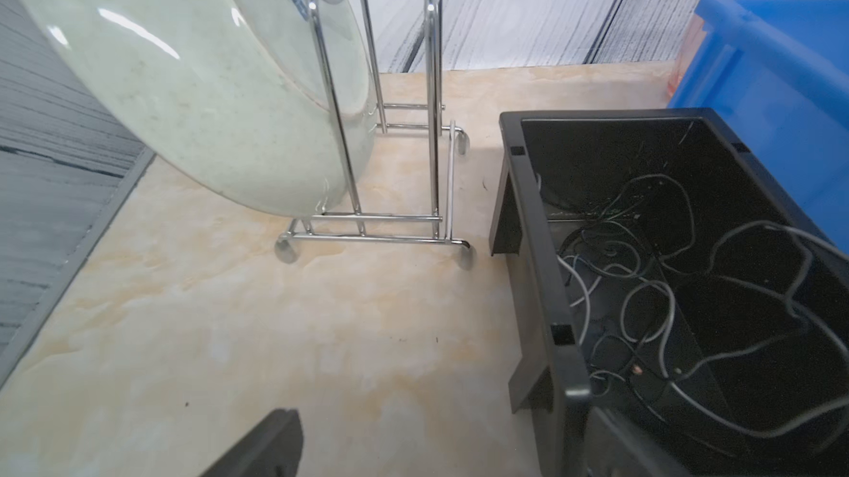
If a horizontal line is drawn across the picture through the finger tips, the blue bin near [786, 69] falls above it.
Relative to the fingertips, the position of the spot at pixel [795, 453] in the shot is lower.
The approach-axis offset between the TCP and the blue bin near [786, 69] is 97 millimeters.
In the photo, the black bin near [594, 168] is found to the right of the gripper.
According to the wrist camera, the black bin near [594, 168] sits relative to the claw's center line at 35 millimeters up.
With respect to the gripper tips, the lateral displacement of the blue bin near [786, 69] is 156 millimeters right.
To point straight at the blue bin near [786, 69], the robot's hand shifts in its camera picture up.
